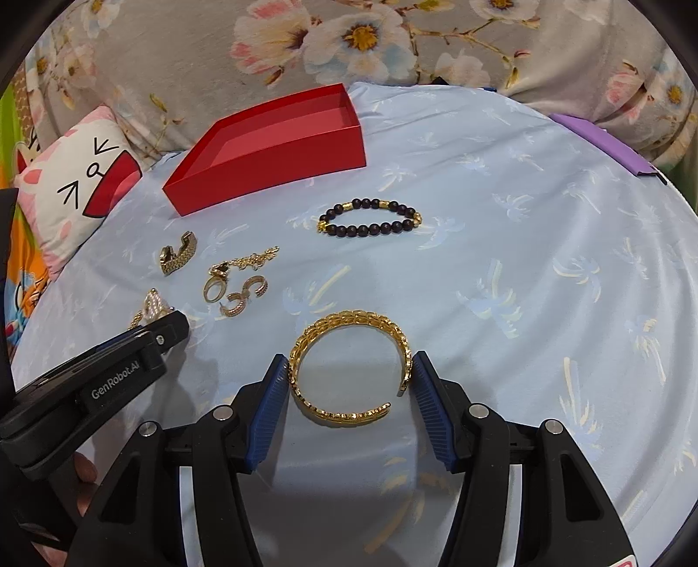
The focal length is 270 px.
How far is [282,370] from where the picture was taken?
0.11m

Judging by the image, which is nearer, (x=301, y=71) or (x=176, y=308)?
(x=176, y=308)

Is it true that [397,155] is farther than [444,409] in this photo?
Yes

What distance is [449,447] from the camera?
6.4cm

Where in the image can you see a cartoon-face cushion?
[73, 192]

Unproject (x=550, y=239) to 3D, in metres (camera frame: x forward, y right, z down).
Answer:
(0.159, 0.149, -0.040)

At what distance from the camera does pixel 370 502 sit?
3.39 inches

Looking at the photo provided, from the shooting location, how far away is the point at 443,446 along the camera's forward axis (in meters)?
0.07

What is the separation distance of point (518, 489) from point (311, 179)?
0.30 m

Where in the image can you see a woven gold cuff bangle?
(349, 371)

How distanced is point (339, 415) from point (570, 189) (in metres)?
0.29

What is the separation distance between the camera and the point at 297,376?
12.8 cm

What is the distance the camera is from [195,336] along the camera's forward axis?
0.16 m

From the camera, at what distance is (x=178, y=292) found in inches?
7.48

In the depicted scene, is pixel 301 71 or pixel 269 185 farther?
pixel 301 71

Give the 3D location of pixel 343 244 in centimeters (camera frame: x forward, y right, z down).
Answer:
(18.9, -0.5, -3.5)

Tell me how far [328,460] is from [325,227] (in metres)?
0.16

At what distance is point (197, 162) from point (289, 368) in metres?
0.37

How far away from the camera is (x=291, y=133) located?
36.1 cm
